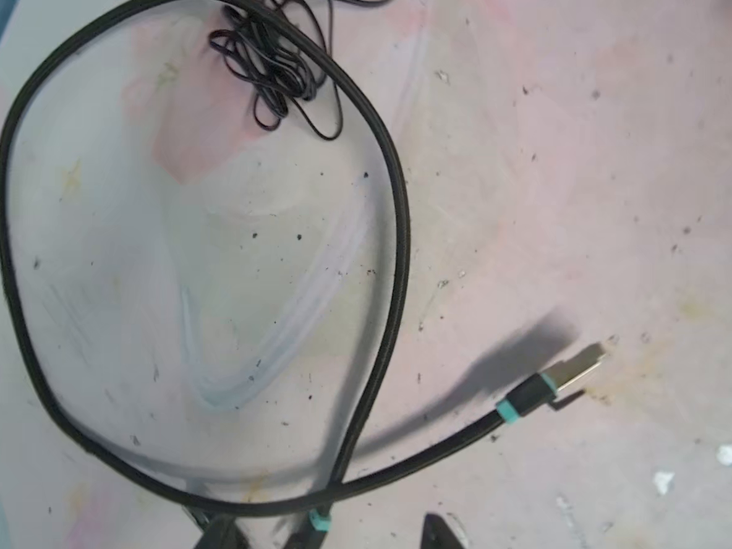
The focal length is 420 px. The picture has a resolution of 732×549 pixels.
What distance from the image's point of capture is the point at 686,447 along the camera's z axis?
0.565ft

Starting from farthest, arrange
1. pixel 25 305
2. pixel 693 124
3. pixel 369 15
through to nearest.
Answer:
1. pixel 25 305
2. pixel 369 15
3. pixel 693 124

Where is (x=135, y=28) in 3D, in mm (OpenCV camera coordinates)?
(-142, -140, 247)

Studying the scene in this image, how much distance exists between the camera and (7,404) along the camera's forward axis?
0.881 feet

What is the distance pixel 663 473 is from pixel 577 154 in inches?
4.86

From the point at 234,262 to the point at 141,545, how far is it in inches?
6.78

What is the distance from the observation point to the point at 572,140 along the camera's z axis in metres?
0.186

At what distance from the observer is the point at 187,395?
0.753 ft

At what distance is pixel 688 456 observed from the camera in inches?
6.77

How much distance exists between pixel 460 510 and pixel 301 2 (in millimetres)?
246

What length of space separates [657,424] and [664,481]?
21mm

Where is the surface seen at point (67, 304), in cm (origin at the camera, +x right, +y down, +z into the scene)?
(-19.8, 1.8, 25.5)

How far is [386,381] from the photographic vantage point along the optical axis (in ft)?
0.660

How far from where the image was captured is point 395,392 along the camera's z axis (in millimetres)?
200

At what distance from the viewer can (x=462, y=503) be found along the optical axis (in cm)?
19.1

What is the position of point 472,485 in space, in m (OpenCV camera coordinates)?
(0.047, 0.089, 0.190)

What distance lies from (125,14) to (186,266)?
0.151m

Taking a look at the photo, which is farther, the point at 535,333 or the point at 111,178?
the point at 111,178

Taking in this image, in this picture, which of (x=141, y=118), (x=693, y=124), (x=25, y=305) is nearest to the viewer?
(x=693, y=124)

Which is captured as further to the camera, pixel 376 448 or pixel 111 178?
pixel 111 178

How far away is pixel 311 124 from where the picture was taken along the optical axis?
0.214 m

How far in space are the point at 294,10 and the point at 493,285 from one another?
16.6 centimetres

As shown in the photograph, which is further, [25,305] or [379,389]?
[25,305]
